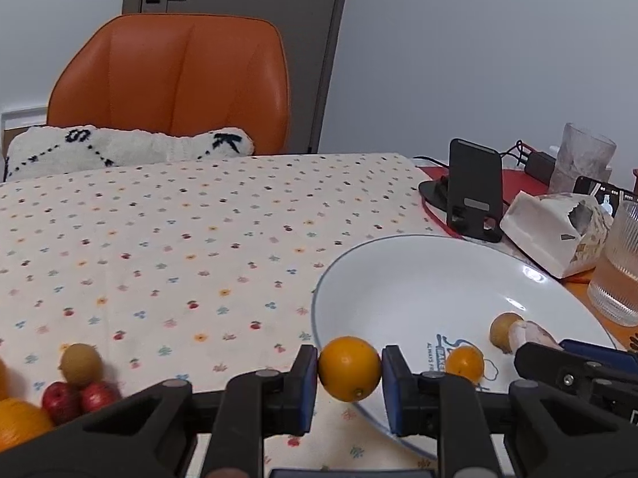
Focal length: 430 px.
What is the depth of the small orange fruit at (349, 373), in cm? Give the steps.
Physical size ≈ 2.3 cm
Endpoints: (349, 336), (349, 401)
Size in the image = 401 - 336 = 65 px
Depth = focal length · physical size / size in the image = 430 · 2.3 / 65 = 15.2 cm
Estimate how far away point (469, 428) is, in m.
0.077
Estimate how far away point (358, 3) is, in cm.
145.9
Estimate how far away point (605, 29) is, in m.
0.684
